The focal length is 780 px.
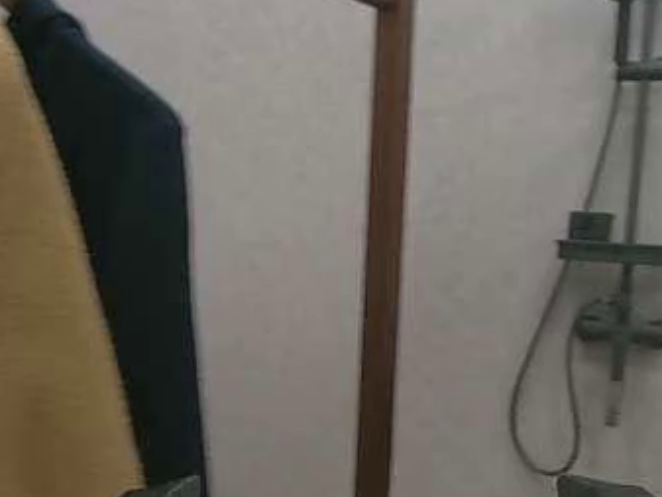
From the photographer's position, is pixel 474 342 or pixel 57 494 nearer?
pixel 57 494

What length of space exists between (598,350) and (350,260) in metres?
0.61

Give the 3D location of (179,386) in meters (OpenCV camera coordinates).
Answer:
(-0.091, 0.084, 0.466)

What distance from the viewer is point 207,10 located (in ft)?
6.69

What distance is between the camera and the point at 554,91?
5.578 ft

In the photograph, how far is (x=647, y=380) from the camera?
63.65 inches

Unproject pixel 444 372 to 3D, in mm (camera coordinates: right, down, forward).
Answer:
(265, 289, 1782)

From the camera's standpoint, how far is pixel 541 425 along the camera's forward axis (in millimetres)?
1696

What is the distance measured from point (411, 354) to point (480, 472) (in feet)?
1.03

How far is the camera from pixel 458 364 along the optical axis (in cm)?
177.0

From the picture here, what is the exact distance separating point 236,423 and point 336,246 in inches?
21.17

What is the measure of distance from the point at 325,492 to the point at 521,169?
910mm

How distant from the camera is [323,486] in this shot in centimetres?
189.9

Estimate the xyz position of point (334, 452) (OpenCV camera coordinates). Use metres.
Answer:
(0.010, 0.508, 1.888)

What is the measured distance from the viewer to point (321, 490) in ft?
6.24

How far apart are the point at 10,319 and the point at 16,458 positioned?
0.218ft

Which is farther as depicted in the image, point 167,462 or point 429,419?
point 429,419

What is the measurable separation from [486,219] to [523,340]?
0.936 ft

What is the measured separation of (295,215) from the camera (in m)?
1.94

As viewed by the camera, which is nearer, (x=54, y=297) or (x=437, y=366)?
(x=54, y=297)

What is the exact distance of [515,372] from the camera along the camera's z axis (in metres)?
1.72
